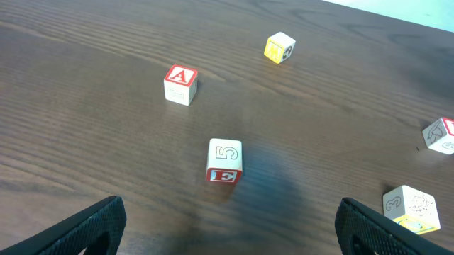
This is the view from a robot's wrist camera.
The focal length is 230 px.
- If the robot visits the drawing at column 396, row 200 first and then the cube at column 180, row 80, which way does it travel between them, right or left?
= left
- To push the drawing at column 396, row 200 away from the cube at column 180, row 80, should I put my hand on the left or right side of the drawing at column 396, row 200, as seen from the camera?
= left
